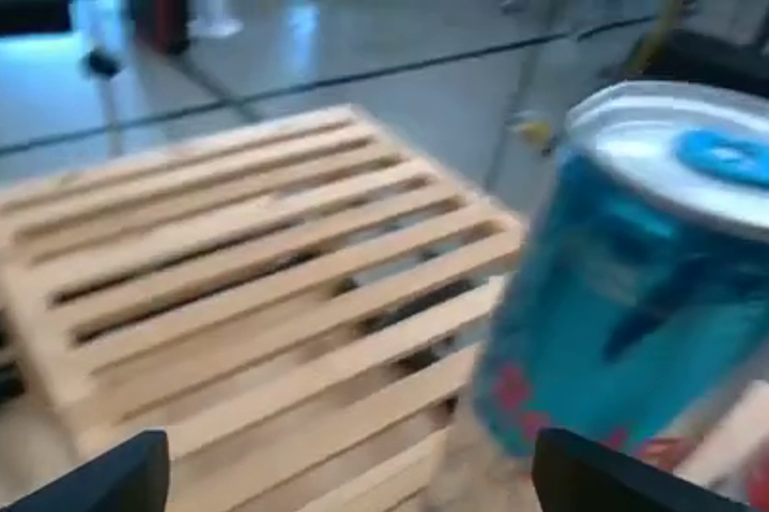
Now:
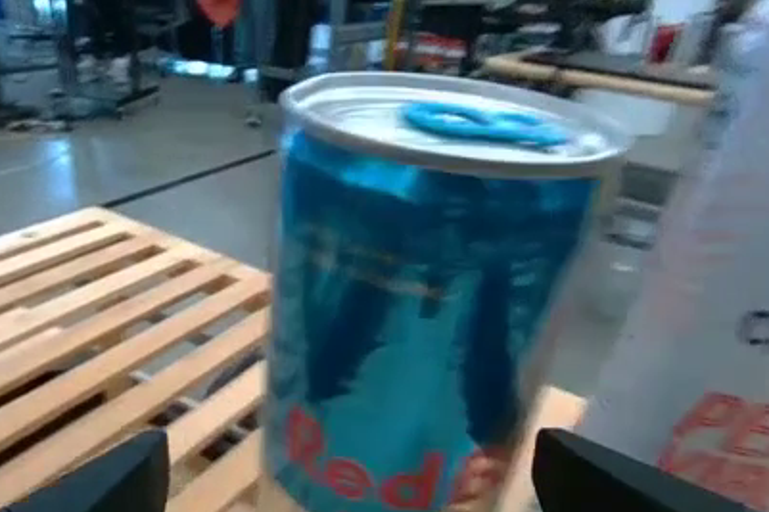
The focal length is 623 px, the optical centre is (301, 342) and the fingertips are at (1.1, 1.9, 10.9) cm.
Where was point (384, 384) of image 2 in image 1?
[595, 366]
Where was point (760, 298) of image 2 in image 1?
out of view
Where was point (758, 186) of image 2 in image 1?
out of view
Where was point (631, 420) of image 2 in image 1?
out of view
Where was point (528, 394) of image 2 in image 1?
[727, 399]
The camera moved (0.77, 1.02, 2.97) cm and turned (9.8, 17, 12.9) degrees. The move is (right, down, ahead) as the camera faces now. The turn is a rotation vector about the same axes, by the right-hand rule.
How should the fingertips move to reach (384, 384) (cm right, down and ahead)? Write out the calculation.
Same point in image 1: (595, 366)
Lens distortion: small
Without the rotation = (595, 366) rotated by (-9.8, -17, -12.9) degrees = (404, 425)
Parallax in y = 425 - 384 = 41 px
Pixels from centre = 425 - 342 = 83 px
Depth = (focal length * move down - pixels from centre * move ahead) / parallax = (623 * 1.02 - 83 * 2.97) / 41 = (635.46 - 246.51) / 41 = 388.95 / 41 = 9.5 cm
Right of the camera = (x - centre x) * depth / focal length = (384 - 301) * 9.5 / 623 = 1.3 cm
Down from the camera = (y - centre y) * depth / focal length = (384 - 342) * 9.5 / 623 = 0.6 cm
Offset = (right, down, depth) - fingertips = (1.3, 0.6, 9.5) - (1.1, 1.9, 10.9) = (0.2, -1.3, -1.4) cm
Would the fingertips close on that exact spot? maybe
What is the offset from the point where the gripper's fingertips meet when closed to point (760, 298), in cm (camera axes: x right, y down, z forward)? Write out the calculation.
Same point in image 1: out of view, so can't triangulate
Depth: about 11.3 cm
Right of the camera = (x - centre x) * depth / focal length = (760 - 301) * 11.3 / 623 = 8.3 cm
Down from the camera = (y - centre y) * depth / focal length = (298 - 342) * 11.3 / 623 = -0.8 cm
Offset = (right, down, depth) - fingertips = (8.3, -0.8, 11.3) - (1.1, 1.9, 10.9) = (7.2, -2.7, 0.4) cm
Would the fingertips close on that exact spot? no
